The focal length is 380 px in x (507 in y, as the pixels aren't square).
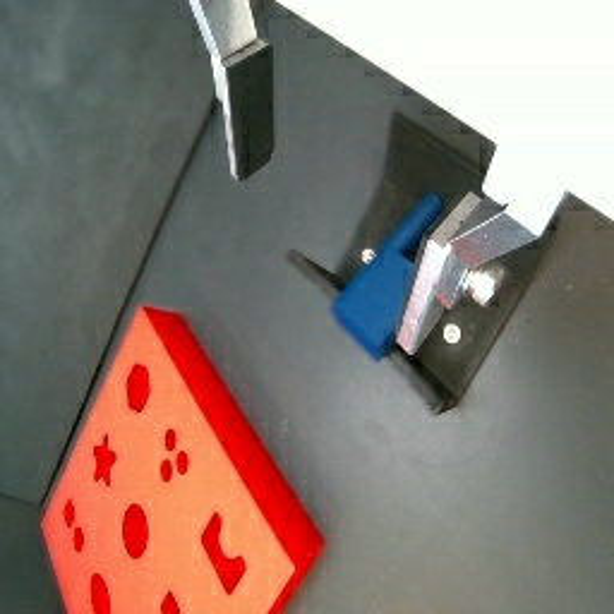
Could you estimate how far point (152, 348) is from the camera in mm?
346

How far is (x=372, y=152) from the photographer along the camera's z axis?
1.020ft

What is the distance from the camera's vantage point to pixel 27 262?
0.409 m

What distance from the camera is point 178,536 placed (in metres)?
0.308

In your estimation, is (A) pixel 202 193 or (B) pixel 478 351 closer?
(B) pixel 478 351

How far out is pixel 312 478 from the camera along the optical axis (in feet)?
1.012

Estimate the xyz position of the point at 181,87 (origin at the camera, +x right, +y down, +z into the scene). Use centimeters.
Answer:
(-12.4, -17.4, 39.0)

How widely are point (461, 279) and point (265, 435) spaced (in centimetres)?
25.7

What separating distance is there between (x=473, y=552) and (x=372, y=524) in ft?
0.228

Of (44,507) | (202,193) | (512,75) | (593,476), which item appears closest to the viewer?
(512,75)

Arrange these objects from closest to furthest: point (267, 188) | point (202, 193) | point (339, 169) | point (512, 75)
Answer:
point (512, 75) < point (339, 169) < point (267, 188) < point (202, 193)

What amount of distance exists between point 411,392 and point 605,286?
129 millimetres

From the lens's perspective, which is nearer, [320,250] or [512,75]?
[512,75]

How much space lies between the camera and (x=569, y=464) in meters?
0.226

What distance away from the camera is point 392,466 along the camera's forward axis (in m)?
0.279

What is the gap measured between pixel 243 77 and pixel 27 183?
0.358 metres

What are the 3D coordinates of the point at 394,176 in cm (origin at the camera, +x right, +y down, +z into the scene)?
(7.3, -7.7, 28.8)

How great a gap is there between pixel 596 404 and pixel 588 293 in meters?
0.050

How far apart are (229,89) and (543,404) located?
231 mm

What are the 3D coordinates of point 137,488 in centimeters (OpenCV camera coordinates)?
(-14.7, 12.1, 33.7)

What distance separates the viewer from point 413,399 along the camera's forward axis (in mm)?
276

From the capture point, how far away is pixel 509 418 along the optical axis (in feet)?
0.801
